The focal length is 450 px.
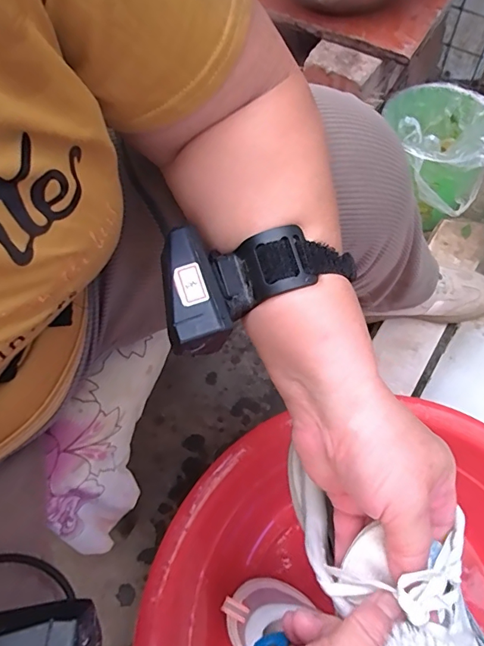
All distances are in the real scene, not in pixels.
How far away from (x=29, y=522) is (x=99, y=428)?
11.6 cm

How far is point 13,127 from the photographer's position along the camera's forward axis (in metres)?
0.178

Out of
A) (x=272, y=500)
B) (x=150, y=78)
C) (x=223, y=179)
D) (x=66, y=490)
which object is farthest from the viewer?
(x=272, y=500)

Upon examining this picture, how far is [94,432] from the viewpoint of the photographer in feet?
1.470

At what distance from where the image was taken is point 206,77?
0.746 feet

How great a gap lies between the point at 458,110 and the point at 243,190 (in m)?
0.768

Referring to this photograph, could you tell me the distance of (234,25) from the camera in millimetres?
221

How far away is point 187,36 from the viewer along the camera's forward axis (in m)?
0.209

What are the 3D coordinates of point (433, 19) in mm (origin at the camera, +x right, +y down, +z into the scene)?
(321, -506, 703)

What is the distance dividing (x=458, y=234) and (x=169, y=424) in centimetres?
61.0

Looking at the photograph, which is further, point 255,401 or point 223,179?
point 255,401

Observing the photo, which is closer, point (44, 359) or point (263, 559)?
point (44, 359)

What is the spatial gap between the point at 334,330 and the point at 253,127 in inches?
4.83

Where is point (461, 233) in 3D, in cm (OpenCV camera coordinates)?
(40.4, -16.3, 77.2)

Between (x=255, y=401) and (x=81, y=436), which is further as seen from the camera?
(x=255, y=401)

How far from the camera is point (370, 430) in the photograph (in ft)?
0.713

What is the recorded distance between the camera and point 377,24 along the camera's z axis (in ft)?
2.335

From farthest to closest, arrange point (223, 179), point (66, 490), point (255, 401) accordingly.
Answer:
point (255, 401)
point (66, 490)
point (223, 179)

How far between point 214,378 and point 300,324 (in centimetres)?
57.8

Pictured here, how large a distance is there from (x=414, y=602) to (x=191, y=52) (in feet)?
0.931

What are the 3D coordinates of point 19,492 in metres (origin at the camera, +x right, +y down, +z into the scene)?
(-0.160, 0.124, 0.352)

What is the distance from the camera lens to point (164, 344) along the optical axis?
1.641ft

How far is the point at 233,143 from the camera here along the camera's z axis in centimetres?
25.4
